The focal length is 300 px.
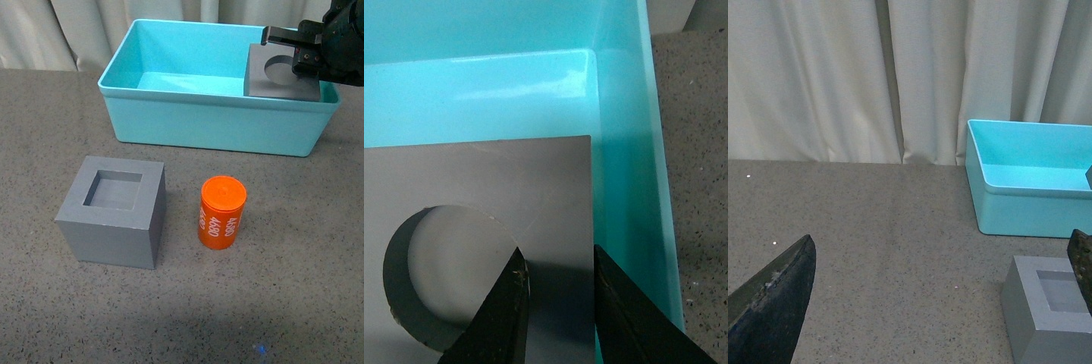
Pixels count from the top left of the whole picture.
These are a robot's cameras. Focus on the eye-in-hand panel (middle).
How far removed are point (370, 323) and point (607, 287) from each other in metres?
0.078

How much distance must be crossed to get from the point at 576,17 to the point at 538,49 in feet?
0.140

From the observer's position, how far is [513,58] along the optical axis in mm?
257

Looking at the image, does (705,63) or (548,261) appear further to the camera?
(705,63)

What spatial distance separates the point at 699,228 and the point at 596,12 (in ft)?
0.553

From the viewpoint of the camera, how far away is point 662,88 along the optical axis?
24.3 cm

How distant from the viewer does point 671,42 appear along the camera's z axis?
0.837ft

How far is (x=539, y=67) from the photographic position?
0.253 m

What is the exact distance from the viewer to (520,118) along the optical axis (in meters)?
0.242

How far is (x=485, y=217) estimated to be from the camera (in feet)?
0.327

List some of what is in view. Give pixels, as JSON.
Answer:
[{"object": "box wall", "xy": [623, 151]}]

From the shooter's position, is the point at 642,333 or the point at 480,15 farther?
the point at 480,15

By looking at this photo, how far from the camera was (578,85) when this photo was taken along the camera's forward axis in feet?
0.809

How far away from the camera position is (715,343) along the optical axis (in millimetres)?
191

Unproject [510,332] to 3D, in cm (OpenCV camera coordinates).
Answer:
(-0.7, 3.2, 6.3)

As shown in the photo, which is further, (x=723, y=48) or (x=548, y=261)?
(x=723, y=48)

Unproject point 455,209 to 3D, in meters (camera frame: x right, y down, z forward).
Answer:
(-0.031, 0.009, 0.100)

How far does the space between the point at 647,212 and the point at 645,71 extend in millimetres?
60
